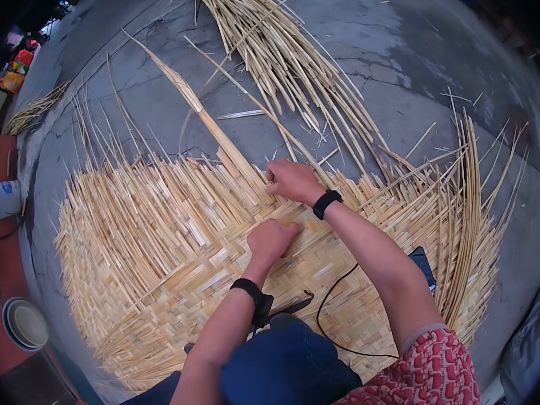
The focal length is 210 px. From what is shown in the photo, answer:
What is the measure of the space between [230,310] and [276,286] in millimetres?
220

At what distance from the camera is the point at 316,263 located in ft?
1.595

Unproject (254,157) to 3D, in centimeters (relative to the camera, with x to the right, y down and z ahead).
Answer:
(-3.8, -11.1, 50.7)

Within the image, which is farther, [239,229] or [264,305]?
[239,229]

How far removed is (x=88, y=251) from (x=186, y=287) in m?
0.502

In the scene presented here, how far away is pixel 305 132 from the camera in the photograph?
49.5 centimetres

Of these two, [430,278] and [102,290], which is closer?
[430,278]

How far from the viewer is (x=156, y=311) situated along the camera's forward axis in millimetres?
534

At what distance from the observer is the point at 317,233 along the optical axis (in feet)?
1.582

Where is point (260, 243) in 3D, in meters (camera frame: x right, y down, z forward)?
(-0.021, 0.085, 0.431)

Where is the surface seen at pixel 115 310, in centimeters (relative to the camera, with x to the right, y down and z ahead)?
(-62.1, 42.5, 57.5)

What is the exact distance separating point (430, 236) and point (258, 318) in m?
0.500

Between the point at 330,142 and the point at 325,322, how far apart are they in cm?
47.7

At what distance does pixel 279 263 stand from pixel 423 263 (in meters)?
0.409

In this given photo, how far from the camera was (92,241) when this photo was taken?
576 mm

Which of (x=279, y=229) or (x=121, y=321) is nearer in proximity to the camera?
(x=279, y=229)

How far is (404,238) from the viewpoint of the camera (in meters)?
0.455

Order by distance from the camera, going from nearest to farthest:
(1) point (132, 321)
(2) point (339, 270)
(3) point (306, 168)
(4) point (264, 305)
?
1. (4) point (264, 305)
2. (3) point (306, 168)
3. (2) point (339, 270)
4. (1) point (132, 321)

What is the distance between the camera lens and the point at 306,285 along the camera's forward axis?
48.9 centimetres

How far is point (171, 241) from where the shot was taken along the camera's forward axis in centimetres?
51.3

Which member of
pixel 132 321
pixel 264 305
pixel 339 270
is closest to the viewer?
pixel 264 305

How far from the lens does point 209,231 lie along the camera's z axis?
503 mm

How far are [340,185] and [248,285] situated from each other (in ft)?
0.997
